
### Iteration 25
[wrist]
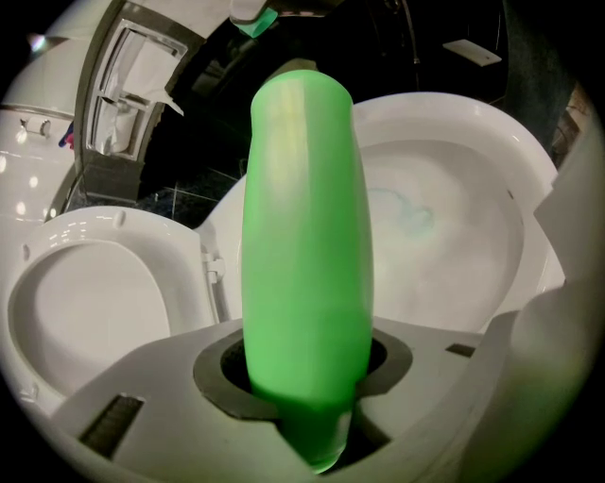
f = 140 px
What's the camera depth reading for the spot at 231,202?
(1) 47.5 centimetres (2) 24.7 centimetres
2

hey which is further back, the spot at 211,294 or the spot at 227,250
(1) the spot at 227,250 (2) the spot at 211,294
1

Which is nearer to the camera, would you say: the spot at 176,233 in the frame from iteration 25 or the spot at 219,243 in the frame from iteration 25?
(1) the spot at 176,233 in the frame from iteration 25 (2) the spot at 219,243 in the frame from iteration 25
1


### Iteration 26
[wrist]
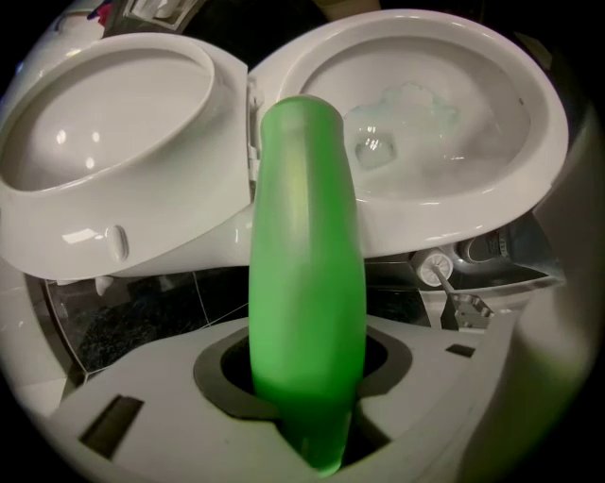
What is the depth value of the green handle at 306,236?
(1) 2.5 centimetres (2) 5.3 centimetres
2


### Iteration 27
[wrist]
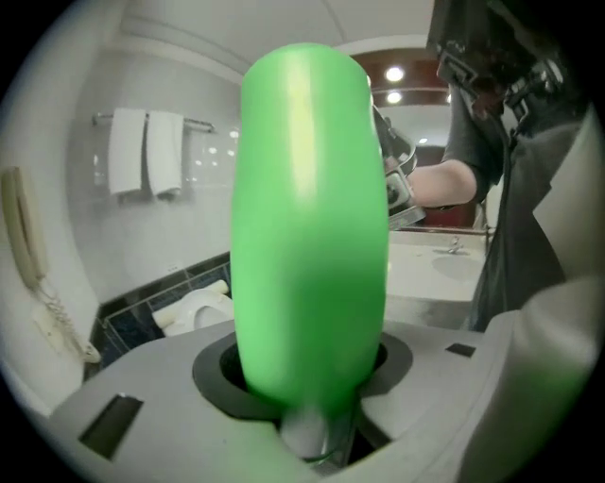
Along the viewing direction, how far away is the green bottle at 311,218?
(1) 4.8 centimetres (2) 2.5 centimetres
1


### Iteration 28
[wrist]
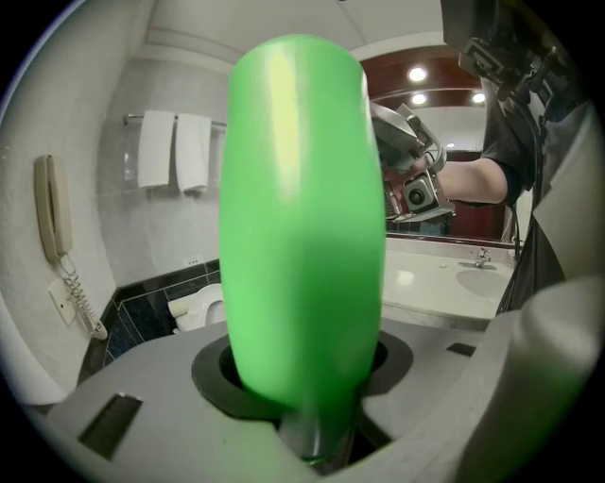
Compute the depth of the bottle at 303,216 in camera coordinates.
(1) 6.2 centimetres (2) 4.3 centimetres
2

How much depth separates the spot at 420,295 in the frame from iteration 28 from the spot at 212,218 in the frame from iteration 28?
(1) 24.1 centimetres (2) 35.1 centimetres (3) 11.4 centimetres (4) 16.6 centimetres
1

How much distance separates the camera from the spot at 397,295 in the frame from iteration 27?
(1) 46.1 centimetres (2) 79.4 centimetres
1

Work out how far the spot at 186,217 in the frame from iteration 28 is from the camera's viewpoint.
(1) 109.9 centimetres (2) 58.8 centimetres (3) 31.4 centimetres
2

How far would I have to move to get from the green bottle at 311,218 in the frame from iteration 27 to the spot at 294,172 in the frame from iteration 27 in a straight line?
1.7 centimetres.

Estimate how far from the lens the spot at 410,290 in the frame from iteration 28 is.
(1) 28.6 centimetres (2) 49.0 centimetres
2

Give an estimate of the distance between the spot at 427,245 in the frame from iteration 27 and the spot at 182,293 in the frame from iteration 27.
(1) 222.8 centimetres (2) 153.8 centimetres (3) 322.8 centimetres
2

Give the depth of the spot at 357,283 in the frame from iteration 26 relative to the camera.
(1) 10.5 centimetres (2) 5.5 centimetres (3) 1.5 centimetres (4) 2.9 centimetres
2

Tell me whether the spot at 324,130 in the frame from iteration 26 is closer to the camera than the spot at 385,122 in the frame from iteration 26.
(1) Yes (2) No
1

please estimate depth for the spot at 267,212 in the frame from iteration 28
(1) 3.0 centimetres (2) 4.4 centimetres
2

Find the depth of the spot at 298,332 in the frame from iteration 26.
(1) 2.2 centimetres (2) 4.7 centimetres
2

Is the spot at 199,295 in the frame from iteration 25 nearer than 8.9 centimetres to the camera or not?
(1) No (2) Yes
1

